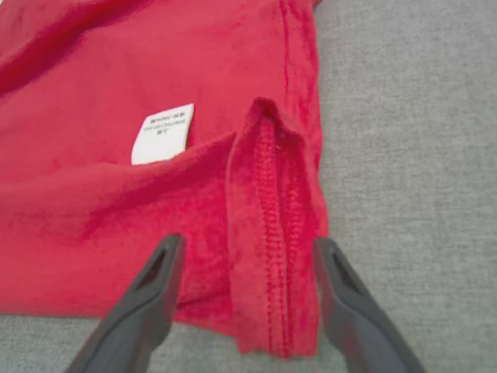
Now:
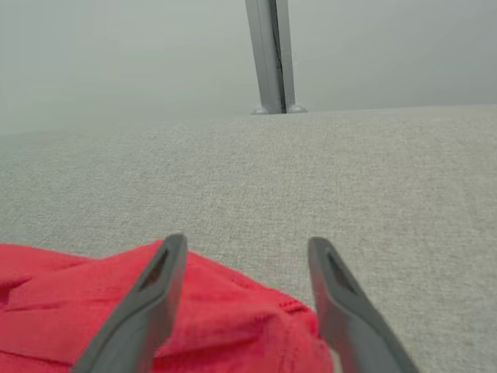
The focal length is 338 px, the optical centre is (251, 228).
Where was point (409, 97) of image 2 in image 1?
out of view
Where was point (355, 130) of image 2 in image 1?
out of view
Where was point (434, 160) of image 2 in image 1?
out of view
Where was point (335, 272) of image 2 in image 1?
on the gripper
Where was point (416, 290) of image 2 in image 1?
[390, 13]
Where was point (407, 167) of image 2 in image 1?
out of view
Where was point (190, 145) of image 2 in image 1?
out of view
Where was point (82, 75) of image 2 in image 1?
out of view
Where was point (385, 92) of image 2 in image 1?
out of view
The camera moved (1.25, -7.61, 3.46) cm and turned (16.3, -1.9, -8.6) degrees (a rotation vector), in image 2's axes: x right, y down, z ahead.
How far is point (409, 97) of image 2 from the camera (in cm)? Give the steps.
In image 1: out of view, so can't triangulate
Depth ≈ 55.7 cm
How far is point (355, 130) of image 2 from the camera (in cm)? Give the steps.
In image 1: out of view, so can't triangulate
Depth ≈ 28.7 cm
